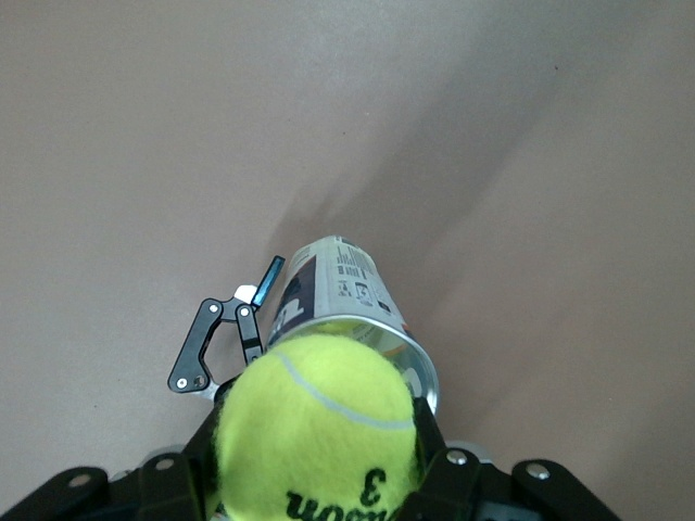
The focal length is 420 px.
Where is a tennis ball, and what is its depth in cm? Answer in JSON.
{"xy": [315, 436], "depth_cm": 11.3}
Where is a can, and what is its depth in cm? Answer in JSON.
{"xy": [337, 293], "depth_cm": 19.3}
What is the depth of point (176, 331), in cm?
37.1
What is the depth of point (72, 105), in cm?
32.5
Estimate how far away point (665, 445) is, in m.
0.431
